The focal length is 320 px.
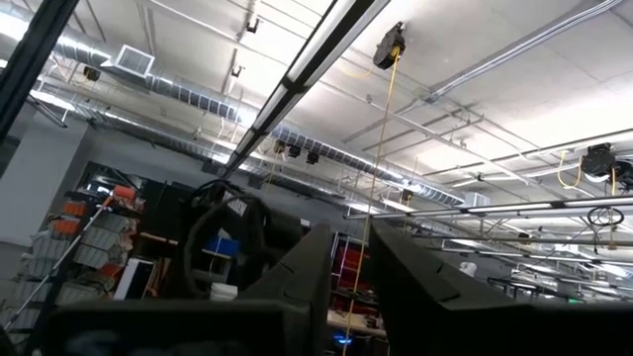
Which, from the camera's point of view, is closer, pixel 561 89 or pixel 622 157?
pixel 561 89

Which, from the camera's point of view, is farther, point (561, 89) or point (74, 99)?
point (74, 99)

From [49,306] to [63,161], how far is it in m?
3.005

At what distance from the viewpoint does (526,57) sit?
7.917 ft

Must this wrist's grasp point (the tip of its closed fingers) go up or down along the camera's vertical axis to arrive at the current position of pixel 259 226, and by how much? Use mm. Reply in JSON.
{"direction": "down", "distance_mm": 44}

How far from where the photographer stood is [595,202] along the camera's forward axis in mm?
3182

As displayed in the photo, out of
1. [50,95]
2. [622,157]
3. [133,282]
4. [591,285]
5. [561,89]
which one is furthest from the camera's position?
[591,285]

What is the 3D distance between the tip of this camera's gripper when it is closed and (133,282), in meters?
2.302

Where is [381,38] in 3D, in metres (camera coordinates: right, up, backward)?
(0.513, 1.141, -2.563)

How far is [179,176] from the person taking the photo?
4.689 m

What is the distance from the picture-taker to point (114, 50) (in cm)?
318.2

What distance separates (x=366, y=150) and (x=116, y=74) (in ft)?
10.068

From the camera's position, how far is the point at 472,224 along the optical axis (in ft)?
16.845

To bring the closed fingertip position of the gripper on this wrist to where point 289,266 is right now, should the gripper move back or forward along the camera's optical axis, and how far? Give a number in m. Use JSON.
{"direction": "back", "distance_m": 0.037}

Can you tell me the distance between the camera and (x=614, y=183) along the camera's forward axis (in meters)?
3.225

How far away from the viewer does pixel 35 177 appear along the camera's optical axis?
4.063 m

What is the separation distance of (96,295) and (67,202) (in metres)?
0.682

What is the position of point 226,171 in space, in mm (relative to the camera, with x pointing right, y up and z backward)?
(-1296, 114, -4569)

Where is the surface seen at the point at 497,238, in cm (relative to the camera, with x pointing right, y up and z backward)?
(280.5, -92.1, -493.1)

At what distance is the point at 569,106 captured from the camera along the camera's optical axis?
9.092 ft

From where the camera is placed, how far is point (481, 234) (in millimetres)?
5076

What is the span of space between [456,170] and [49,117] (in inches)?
222.51

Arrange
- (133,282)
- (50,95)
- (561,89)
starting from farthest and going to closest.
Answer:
(50,95)
(561,89)
(133,282)

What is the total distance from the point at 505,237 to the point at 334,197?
274.0 centimetres

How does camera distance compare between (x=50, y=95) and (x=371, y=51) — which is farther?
(x=50, y=95)

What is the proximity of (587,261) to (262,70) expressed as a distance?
5265mm

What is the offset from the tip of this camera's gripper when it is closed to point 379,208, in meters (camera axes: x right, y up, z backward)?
(0.994, -0.447, -5.094)
